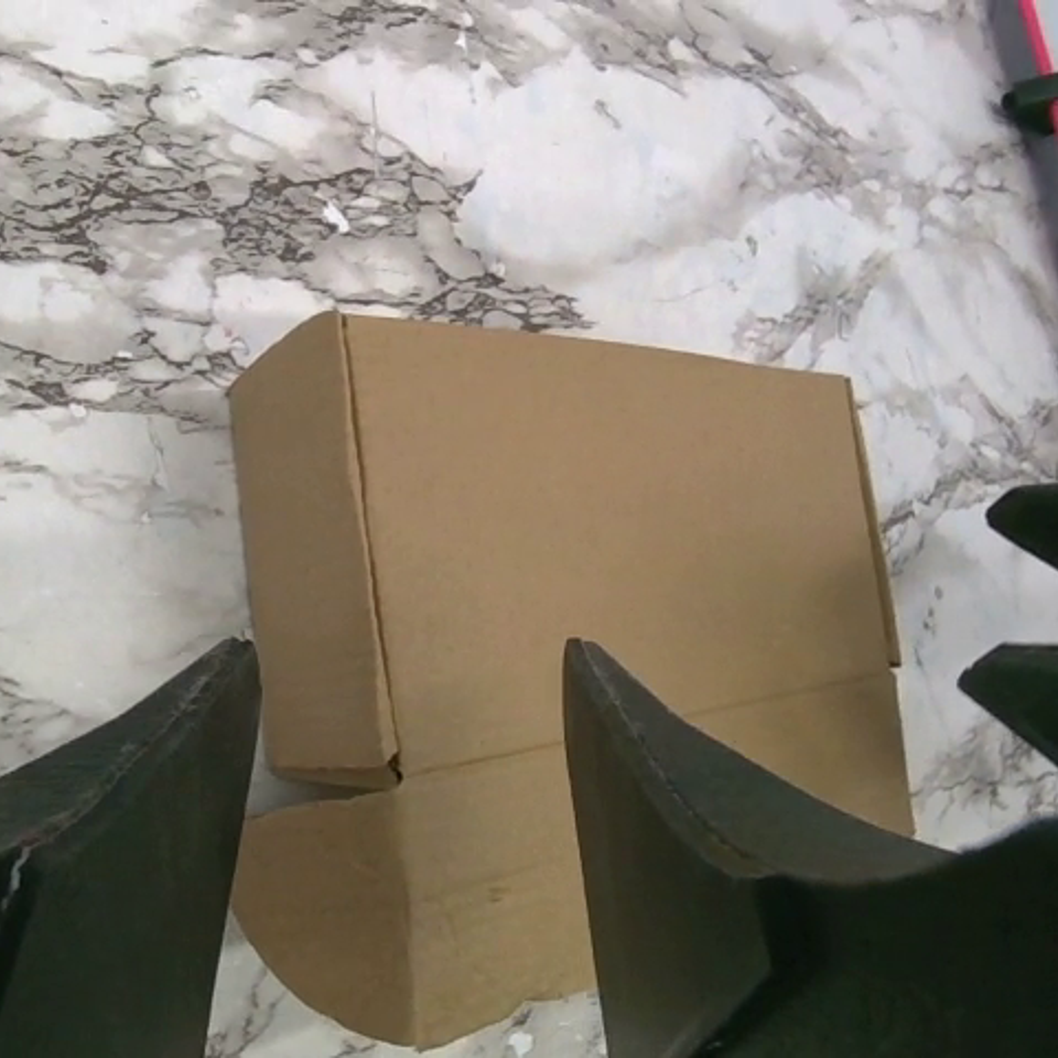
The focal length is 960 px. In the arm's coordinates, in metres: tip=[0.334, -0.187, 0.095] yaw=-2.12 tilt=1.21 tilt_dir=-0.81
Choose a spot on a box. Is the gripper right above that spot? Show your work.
Box: at (519, 490)
Where the gripper would land: (211, 701)
Error right in the picture ≈ 0.046 m
Error up in the picture ≈ 0.043 m
Picture right, in the arm's axes = (cos(yaw), sin(yaw)) = (cos(-2.12), sin(-2.12)) = (-0.522, -0.853)
Picture up, in the arm's axes = (-sin(yaw), cos(yaw)) = (0.853, -0.522)
Move = error right × picture right + error up × picture up = 0.046 × (-0.522, -0.853) + 0.043 × (0.853, -0.522) = (0.013, -0.062) m
Target = tip + move = (0.334, -0.187) + (0.013, -0.062) = (0.347, -0.249) m
Length of the move = √(0.013² + (-0.062)²) = 0.063 m
Lined up (within 0.02 m)? 0.063 ≥ 0.02, so no
